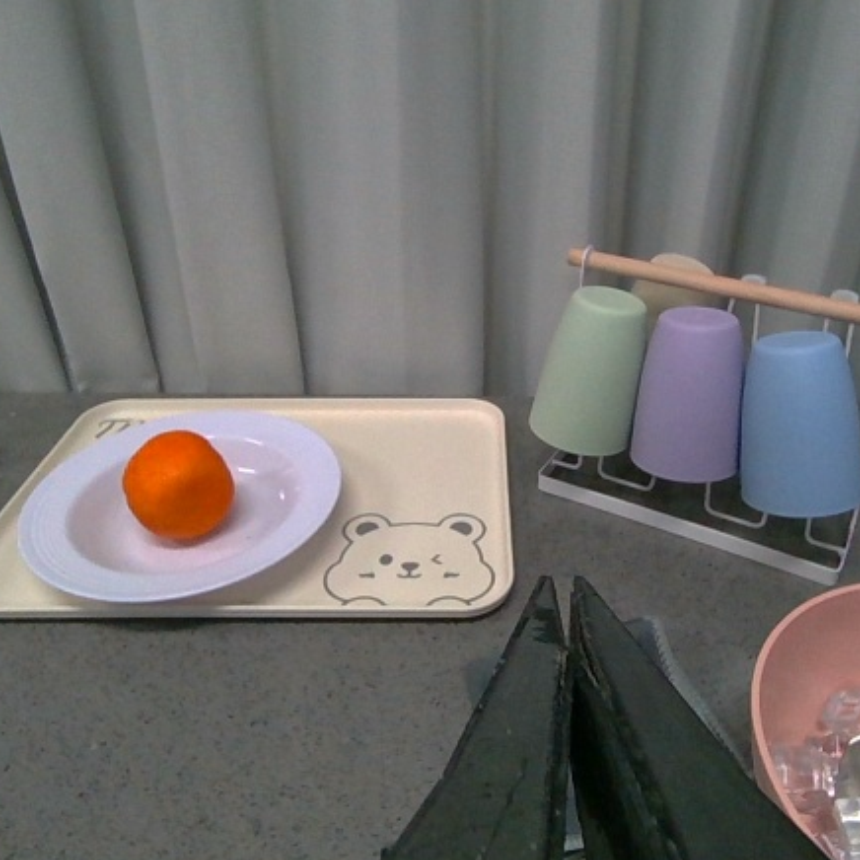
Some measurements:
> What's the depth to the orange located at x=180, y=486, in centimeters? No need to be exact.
Looks like 54cm.
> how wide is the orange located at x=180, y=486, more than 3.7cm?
yes
